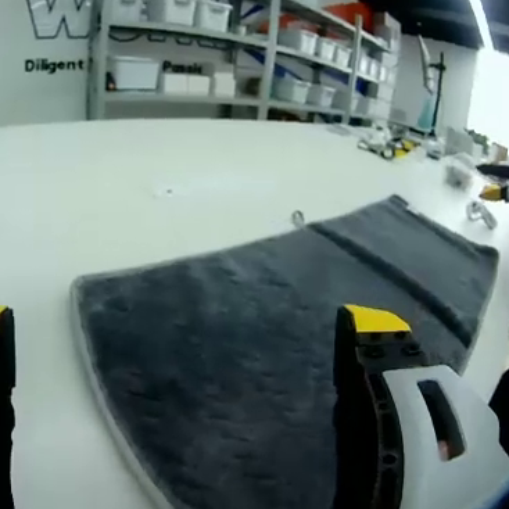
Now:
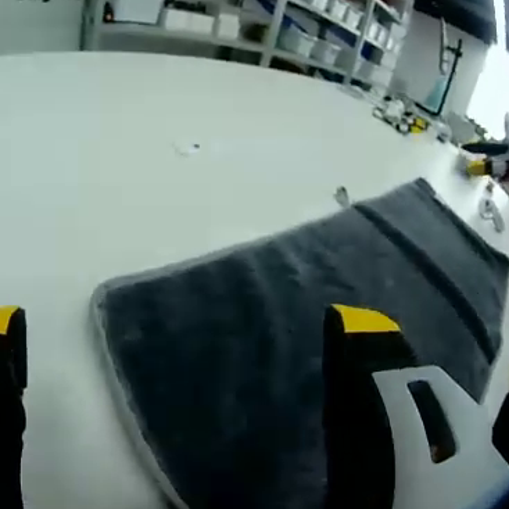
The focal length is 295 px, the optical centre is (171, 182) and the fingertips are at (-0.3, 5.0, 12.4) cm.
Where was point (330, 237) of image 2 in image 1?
[275, 249]
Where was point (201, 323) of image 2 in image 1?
[156, 312]
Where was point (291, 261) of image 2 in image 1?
[231, 266]
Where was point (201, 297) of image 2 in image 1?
[157, 292]
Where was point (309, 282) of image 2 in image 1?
[247, 280]
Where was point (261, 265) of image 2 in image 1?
[205, 269]
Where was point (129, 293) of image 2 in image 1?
[100, 286]
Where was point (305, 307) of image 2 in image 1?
[240, 297]
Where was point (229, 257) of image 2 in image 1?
[179, 264]
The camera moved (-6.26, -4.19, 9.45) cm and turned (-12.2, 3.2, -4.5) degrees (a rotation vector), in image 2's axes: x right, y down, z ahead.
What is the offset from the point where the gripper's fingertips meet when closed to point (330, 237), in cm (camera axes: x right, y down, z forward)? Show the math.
In image 1: (275, 249)
Lens distortion: too large to triangulate
Depth by eye ≈ 28.3 cm
Right of the camera ≈ 17.4 cm
Down from the camera ≈ 6.1 cm
From the fingertips = (right, down, depth) − fingertips = (17.4, 6.1, 28.3) − (-0.3, 5.0, 12.4) = (17.7, 1.1, 15.9) cm
Would closing now pinch that exact spot? no
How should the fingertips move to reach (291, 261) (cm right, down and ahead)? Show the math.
In image 1: (231, 266)
Lens distortion: too large to triangulate
Depth by eye ≈ 24.5 cm
Right of the camera ≈ 11.0 cm
Down from the camera ≈ 7.2 cm
From the fingertips = (right, down, depth) − fingertips = (11.0, 7.2, 24.5) − (-0.3, 5.0, 12.4) = (11.3, 2.2, 12.1) cm
Would closing now pinch that exact spot? no
